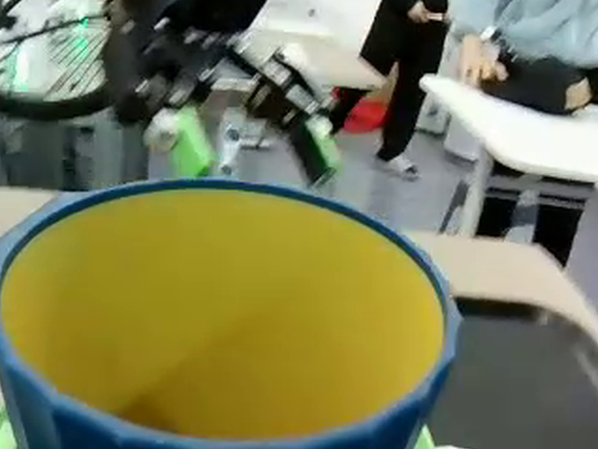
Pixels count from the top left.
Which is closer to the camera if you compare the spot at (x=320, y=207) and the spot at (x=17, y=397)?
The spot at (x=17, y=397) is nearer the lens.
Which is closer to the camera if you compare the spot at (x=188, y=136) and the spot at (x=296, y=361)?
The spot at (x=296, y=361) is nearer the lens.
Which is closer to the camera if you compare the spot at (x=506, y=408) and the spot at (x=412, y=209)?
The spot at (x=506, y=408) is nearer the lens.
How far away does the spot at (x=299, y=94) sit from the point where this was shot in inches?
Its depth is about 16.6 inches.
